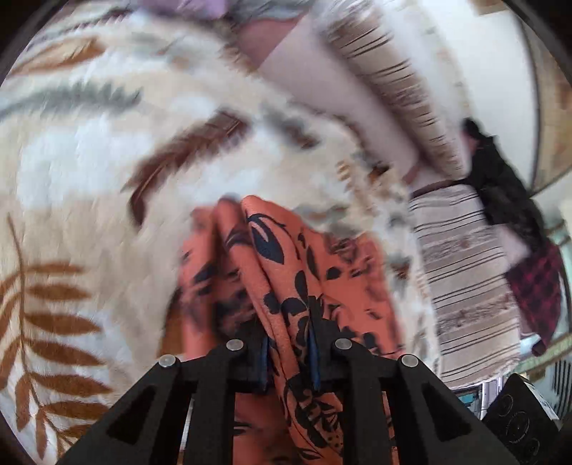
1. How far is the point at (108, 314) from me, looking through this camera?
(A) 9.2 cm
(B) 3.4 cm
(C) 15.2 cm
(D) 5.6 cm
A
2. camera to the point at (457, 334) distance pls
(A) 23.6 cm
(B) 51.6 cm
B
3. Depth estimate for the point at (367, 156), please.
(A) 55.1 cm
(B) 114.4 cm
A
